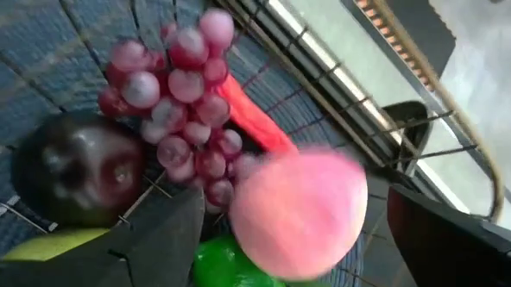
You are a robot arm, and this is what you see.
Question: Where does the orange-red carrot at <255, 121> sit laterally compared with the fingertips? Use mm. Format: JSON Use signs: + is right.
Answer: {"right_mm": -24}

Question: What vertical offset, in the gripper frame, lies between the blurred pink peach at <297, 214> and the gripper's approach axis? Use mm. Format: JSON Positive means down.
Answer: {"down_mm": 24}

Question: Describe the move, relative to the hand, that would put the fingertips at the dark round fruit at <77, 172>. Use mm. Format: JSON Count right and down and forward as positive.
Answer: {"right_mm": -101, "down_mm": -2, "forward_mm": 21}

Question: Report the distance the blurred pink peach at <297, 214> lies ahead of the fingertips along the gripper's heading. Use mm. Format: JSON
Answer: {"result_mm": 27}

